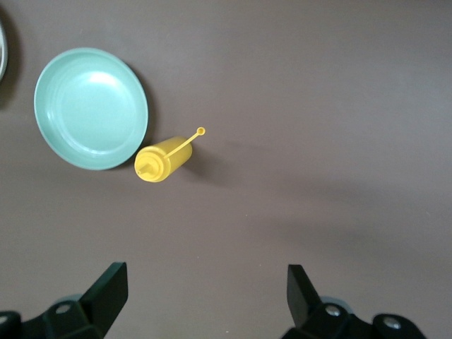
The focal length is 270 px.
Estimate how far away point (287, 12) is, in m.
0.43
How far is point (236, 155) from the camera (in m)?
0.48
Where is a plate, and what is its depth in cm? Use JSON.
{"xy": [92, 104], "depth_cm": 47.4}
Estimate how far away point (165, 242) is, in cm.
53.1
